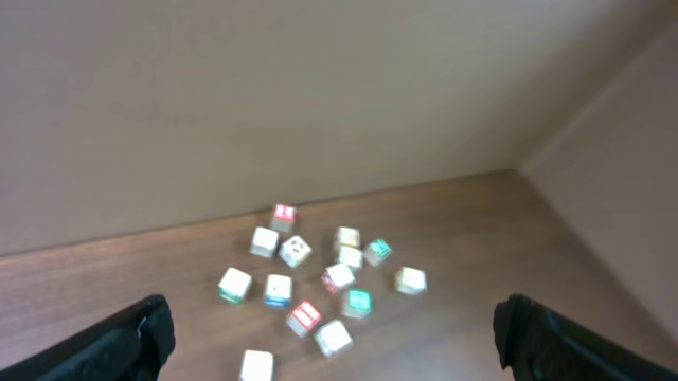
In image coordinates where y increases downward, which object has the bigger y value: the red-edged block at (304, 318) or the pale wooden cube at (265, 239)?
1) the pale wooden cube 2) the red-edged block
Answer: 2)
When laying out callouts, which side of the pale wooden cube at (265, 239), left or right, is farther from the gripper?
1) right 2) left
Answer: 2)
